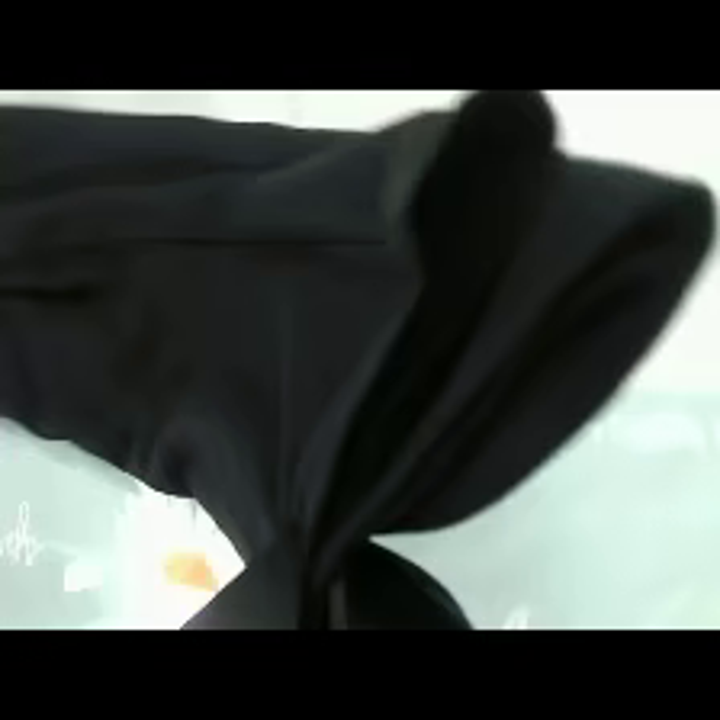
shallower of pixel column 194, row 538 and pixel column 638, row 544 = Pixel column 638, row 544.
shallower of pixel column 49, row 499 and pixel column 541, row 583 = Pixel column 541, row 583.
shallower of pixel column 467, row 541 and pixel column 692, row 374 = Pixel column 692, row 374.
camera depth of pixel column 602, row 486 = 29.1 centimetres.
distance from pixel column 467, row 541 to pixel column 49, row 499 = 27.3 centimetres.
